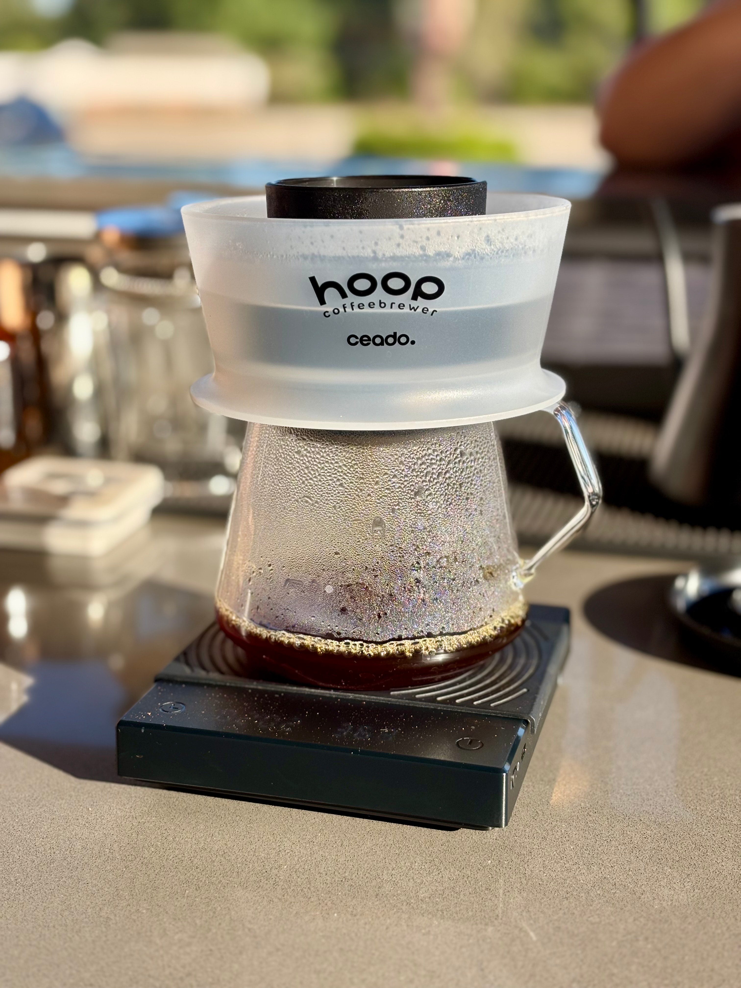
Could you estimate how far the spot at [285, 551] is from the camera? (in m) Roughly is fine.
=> Roughly 0.59m.
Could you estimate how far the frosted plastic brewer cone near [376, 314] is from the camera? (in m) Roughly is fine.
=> Roughly 0.53m.
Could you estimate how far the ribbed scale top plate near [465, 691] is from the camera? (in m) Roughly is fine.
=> Roughly 0.59m.
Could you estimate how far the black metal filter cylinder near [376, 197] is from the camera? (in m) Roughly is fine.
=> Roughly 0.53m.
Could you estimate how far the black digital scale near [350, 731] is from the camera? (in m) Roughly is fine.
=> Roughly 0.57m.
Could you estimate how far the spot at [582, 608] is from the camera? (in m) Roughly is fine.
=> Roughly 0.74m.
